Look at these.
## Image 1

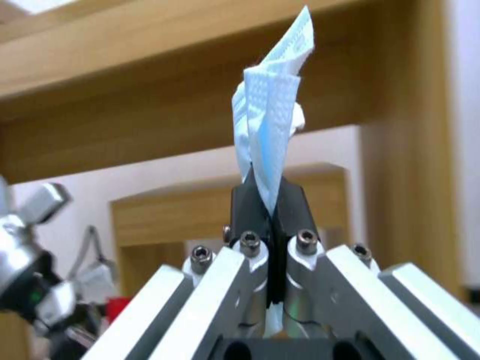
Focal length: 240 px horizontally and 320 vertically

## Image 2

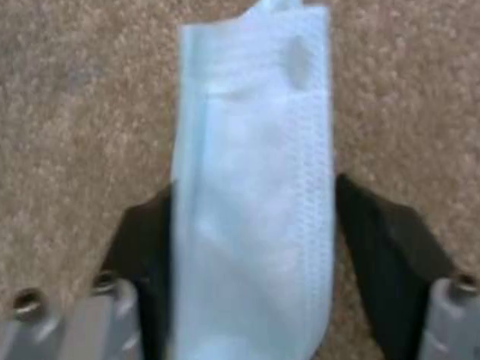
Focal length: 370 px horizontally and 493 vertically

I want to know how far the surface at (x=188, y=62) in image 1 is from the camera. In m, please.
0.428 metres

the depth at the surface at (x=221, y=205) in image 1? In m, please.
0.485 metres

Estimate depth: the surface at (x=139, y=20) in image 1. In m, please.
0.385 metres

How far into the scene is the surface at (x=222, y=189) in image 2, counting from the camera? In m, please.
0.116 metres

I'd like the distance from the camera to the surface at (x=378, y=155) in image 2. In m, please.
0.134 metres

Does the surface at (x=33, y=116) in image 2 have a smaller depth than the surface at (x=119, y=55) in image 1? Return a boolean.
true

